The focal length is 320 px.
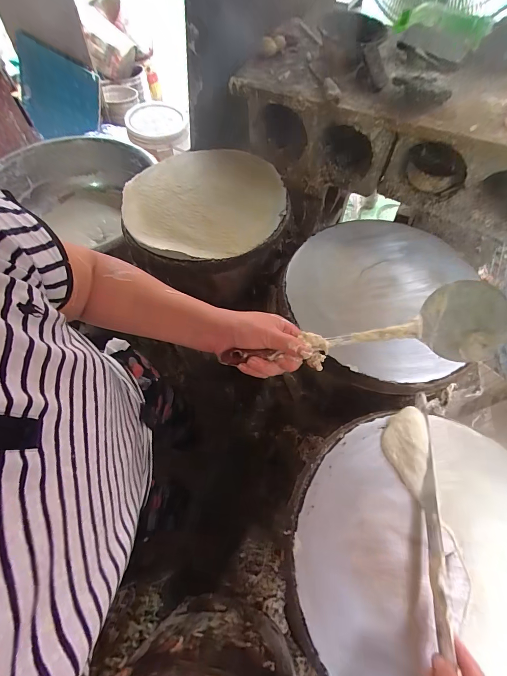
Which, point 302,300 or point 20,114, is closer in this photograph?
point 302,300

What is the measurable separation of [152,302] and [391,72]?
0.798 m

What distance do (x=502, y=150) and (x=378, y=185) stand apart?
26.8 cm

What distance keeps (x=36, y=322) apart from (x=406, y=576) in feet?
1.628

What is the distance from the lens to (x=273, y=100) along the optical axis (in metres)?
0.683

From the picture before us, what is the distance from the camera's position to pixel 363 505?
0.435 metres

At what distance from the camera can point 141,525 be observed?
579 millimetres

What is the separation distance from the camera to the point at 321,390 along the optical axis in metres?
0.693

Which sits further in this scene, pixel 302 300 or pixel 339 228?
pixel 339 228

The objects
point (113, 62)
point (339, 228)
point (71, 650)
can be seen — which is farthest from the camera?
point (113, 62)

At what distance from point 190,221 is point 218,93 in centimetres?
36.0

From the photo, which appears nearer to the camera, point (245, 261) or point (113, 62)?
point (245, 261)

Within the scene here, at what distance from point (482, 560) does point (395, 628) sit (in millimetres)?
145

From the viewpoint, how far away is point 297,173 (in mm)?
857

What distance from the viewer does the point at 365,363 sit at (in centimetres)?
54.4

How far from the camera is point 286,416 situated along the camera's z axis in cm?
132.9

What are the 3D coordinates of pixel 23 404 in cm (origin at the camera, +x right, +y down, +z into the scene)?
(-16.0, 4.6, 22.2)

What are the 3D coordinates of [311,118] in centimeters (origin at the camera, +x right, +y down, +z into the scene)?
(12.8, -48.5, 70.9)

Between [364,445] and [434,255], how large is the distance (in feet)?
1.300

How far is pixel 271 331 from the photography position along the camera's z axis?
0.368 meters

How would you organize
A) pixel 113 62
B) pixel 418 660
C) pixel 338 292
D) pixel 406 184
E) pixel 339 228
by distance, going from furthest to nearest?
pixel 113 62 → pixel 406 184 → pixel 339 228 → pixel 338 292 → pixel 418 660

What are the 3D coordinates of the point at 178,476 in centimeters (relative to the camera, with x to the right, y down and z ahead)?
(-27.0, 50.3, 116.0)

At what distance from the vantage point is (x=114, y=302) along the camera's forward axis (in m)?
0.390
